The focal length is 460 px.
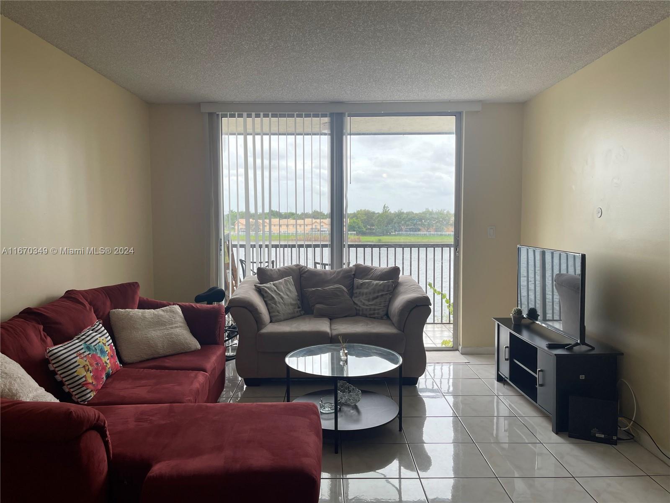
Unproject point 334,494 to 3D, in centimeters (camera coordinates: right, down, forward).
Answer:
(0, 121, 233)

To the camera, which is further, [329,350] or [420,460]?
[329,350]

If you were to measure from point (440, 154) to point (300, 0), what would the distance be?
11.1ft

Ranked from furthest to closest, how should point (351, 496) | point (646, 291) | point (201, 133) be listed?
point (201, 133)
point (646, 291)
point (351, 496)

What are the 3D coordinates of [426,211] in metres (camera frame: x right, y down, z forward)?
(1.15, -0.51, 5.83)

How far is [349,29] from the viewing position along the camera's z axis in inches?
109

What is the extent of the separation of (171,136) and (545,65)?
3.50 m

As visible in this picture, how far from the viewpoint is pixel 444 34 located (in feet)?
9.33

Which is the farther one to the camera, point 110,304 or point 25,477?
point 110,304

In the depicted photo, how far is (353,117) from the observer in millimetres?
5172

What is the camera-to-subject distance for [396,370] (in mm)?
3705

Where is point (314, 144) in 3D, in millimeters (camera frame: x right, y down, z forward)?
(-210, -1106, 4805)

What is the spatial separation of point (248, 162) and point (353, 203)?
1190mm

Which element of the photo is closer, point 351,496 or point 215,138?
point 351,496

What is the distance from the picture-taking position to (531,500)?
7.43 ft

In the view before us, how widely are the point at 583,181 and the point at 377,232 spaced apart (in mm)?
2685

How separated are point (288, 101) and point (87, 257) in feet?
7.72

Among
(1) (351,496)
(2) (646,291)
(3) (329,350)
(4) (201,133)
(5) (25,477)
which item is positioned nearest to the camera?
(5) (25,477)

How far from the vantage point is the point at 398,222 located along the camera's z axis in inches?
234

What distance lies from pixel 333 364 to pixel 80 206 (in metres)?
2.18

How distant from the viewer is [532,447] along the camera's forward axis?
2.81 m

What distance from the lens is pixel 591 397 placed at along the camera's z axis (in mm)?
2926

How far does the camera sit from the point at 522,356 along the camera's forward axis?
3.63m
